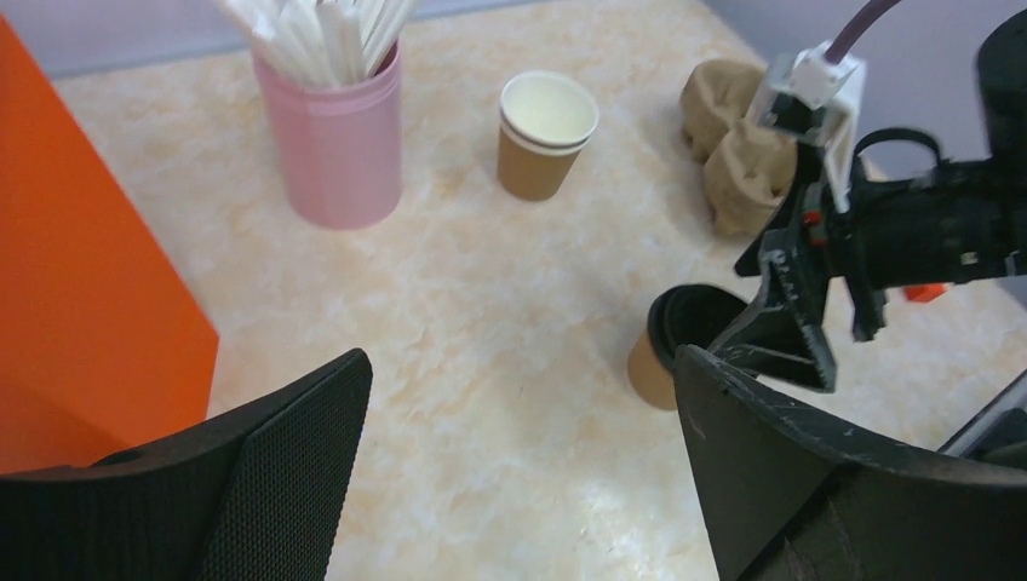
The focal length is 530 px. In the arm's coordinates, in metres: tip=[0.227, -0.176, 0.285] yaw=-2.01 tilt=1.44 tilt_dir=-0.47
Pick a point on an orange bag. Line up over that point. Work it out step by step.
Orange bag: pixel (108, 351)
Spot straight below the gripper: (451, 519)
Offset right in the picture ≈ -0.178 m
Offset up in the picture ≈ 0.046 m
Picture right, in the arm's axes = (cos(yaw), sin(yaw)) = (cos(-2.01), sin(-2.01)) = (-0.425, -0.905)
Picture up, in the arm's axes = (-sin(yaw), cos(yaw)) = (0.905, -0.425)
Move = offset right × picture right + offset up × picture up = -0.178 × (-0.425, -0.905) + 0.046 × (0.905, -0.425) = (0.117, 0.142) m
Target = tip + move = (0.227, -0.176) + (0.117, 0.142) = (0.344, -0.034) m
Length of the move = √(0.117² + 0.142²) = 0.184 m
Lined up already (within 0.02 m)? 0.184 ≥ 0.02, so no
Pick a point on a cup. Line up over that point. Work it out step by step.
Cup: pixel (546, 105)
Spot straight below the gripper: (451, 519)
Offset right in the picture ≈ 0.052 m
Offset up in the picture ≈ 0.326 m
Picture right, in the arm's axes = (cos(yaw), sin(yaw)) = (cos(-2.01), sin(-2.01)) = (-0.425, -0.905)
Picture up, in the arm's axes = (-sin(yaw), cos(yaw)) = (0.905, -0.425)
Move = offset right × picture right + offset up × picture up = 0.052 × (-0.425, -0.905) + 0.326 × (0.905, -0.425) = (0.273, -0.186) m
Target = tip + move = (0.227, -0.176) + (0.273, -0.186) = (0.500, -0.362) m
Length of the move = √(0.273² + (-0.186)²) = 0.330 m
Lined up already (within 0.02 m)? 0.330 ≥ 0.02, so no
